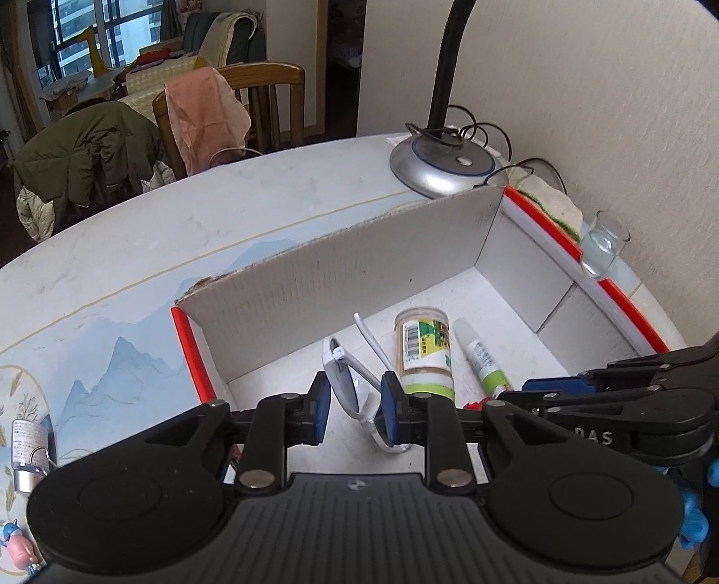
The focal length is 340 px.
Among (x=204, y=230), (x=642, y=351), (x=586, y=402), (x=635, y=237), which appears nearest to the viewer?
(x=586, y=402)

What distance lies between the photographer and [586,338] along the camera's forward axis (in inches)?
9.57

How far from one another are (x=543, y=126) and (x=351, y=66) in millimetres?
2925

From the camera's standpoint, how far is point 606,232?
306 millimetres

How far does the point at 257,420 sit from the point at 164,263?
0.319m

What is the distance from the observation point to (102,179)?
841 mm

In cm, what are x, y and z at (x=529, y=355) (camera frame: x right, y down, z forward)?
(16.5, 5.3, 28.7)

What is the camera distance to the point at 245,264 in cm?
33.7

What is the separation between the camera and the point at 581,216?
0.426m

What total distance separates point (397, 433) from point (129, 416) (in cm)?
25.3

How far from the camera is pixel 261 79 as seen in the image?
807 millimetres

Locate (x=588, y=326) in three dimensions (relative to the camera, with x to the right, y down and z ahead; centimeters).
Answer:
(19.9, 2.3, 23.7)

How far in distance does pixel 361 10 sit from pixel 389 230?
4543 mm

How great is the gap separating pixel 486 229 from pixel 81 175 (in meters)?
1.178

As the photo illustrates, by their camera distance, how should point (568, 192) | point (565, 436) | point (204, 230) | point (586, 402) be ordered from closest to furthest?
point (565, 436) → point (586, 402) → point (204, 230) → point (568, 192)

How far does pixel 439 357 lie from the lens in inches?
9.14

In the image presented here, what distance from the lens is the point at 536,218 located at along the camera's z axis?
25.0 cm

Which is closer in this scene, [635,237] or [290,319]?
[290,319]

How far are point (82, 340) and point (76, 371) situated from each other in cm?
3.6

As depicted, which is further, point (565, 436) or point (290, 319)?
point (290, 319)

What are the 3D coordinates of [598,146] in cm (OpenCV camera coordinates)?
(39.7, -25.1, 40.4)

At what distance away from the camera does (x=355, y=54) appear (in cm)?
256.4

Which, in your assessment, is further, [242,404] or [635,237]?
[635,237]
